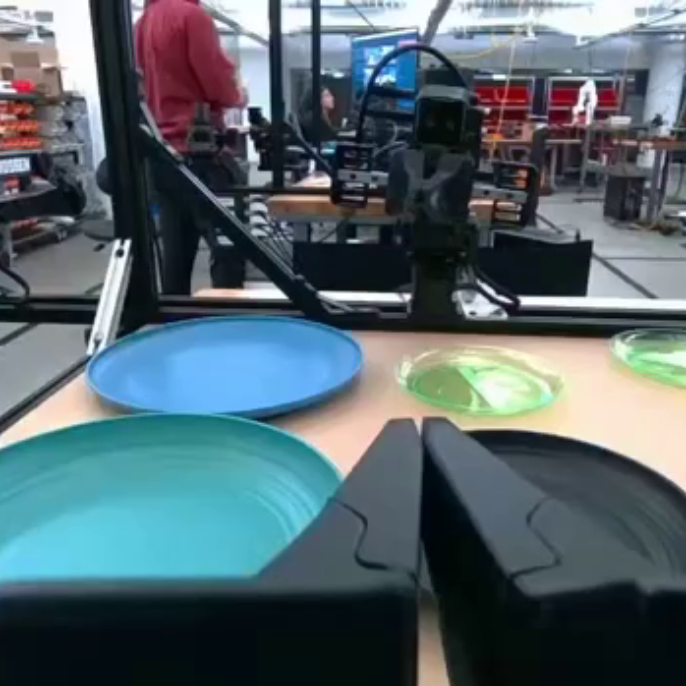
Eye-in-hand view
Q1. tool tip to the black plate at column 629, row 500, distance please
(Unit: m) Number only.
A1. 0.347

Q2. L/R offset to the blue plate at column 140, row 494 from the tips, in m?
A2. left by 0.151

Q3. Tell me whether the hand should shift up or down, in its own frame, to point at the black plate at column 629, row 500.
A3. down

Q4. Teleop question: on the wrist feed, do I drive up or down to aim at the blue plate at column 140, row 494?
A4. down

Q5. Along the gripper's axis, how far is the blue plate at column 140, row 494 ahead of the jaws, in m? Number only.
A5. 0.273

